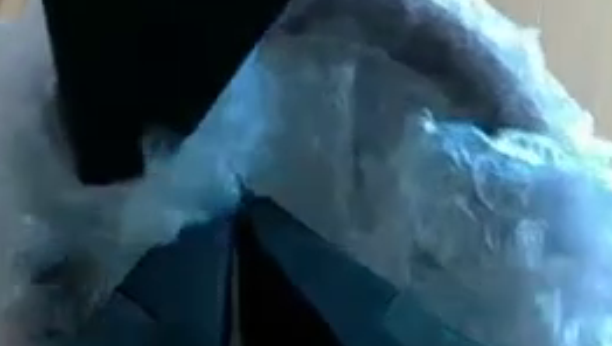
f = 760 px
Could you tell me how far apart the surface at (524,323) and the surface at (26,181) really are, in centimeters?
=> 6.6 centimeters
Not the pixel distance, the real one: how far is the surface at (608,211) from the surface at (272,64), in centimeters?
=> 4.9 centimeters
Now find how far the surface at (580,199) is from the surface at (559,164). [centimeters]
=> 0.5 centimeters
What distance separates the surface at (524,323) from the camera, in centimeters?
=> 10.1 centimeters
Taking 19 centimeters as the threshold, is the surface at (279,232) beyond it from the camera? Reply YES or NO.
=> NO
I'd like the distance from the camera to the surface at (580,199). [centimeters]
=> 10.7 centimeters
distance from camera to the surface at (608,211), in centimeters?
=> 10.9 centimeters
